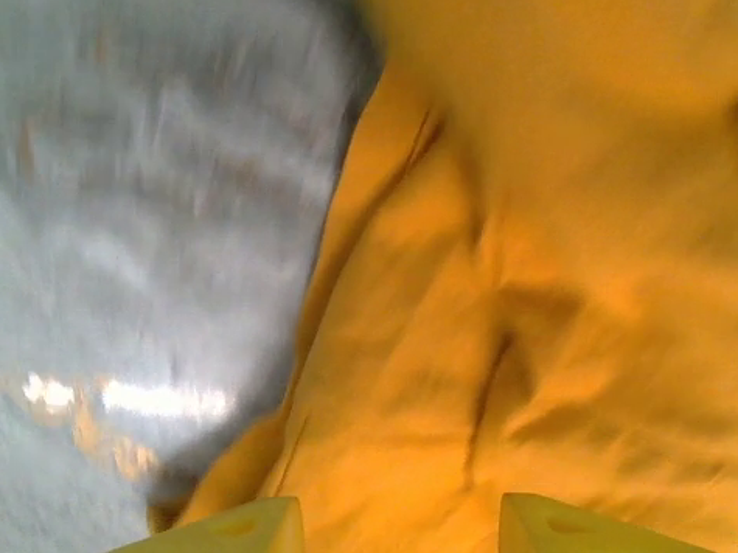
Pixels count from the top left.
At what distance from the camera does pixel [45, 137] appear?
130 millimeters
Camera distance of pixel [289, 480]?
155 millimeters
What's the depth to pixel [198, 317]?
152 millimeters
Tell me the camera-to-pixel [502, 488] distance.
169 millimeters
